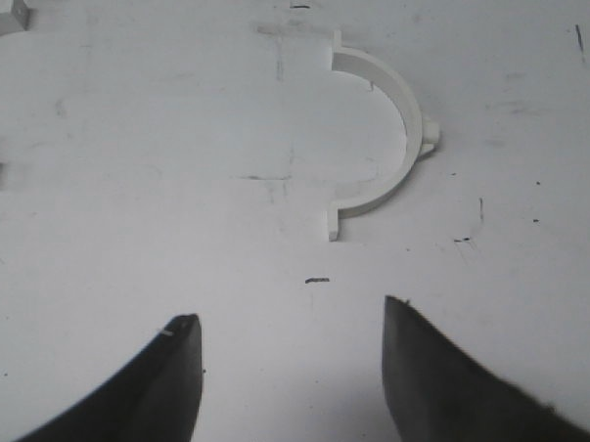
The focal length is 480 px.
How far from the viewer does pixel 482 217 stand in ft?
1.06

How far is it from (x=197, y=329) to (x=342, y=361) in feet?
0.66

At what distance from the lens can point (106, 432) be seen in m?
0.07

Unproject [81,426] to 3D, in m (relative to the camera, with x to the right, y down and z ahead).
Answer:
(-0.031, 0.030, 0.070)

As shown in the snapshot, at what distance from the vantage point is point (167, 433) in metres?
0.09

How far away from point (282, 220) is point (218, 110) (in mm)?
96

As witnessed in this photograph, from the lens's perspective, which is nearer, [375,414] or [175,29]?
[375,414]

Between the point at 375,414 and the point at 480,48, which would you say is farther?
the point at 480,48

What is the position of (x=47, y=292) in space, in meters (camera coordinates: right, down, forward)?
(-0.156, 0.045, 0.304)

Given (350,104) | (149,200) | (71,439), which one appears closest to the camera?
(71,439)

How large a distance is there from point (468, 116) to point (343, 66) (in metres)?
0.10

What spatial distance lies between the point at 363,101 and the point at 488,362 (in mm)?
193

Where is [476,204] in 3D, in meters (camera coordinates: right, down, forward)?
(0.121, -0.011, 0.325)

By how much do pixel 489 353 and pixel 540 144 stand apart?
15.0 cm

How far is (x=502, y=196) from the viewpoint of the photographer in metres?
0.33

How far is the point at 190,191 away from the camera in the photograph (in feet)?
1.07

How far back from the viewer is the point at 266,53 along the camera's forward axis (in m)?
0.36

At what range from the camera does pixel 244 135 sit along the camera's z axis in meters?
0.34

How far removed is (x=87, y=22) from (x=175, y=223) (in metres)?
0.18

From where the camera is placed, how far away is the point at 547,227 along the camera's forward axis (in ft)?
1.05

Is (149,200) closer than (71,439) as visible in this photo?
No

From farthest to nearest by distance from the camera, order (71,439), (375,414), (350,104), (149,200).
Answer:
(350,104)
(149,200)
(375,414)
(71,439)

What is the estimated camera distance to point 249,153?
33.6 cm
